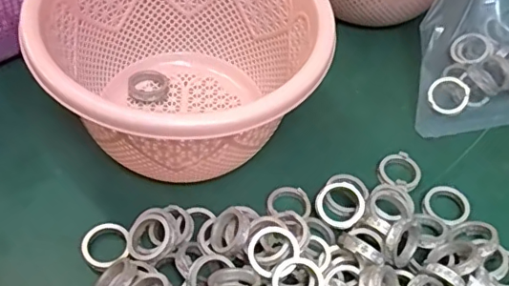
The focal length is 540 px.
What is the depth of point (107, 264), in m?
0.274
